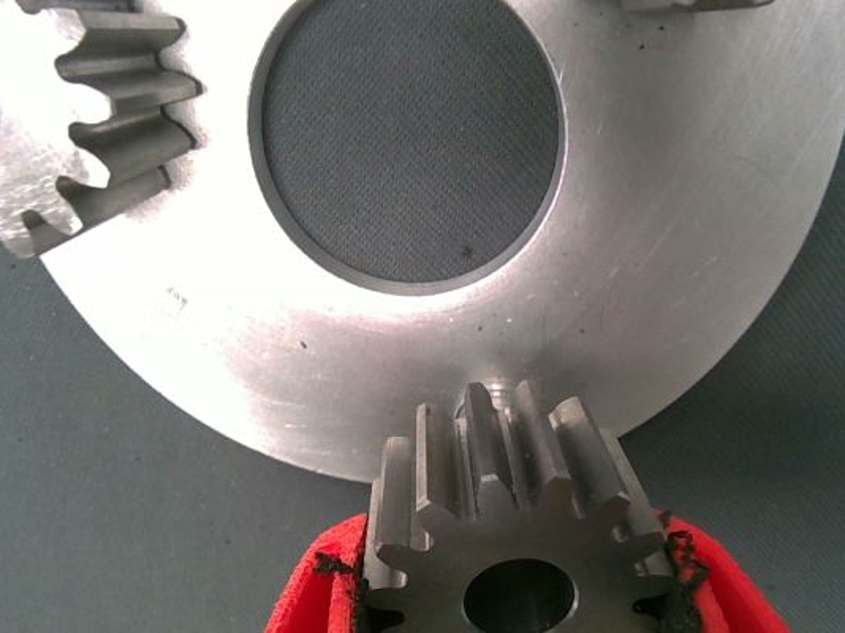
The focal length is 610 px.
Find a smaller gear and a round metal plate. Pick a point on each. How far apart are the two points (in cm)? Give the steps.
Smaller gear: at (516, 538), depth ≈ 7.7 cm
Round metal plate: at (706, 117), depth ≈ 9.5 cm
Gap across the image ≈ 6.9 cm
Depth gap = 9.5 − 7.7 = 1.8 cm
Distance = √(gap across the image² + depth gap²) = √(6.9² + 1.8²) = 7.1 cm
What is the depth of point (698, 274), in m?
0.107
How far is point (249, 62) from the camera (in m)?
0.092
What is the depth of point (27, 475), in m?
0.140
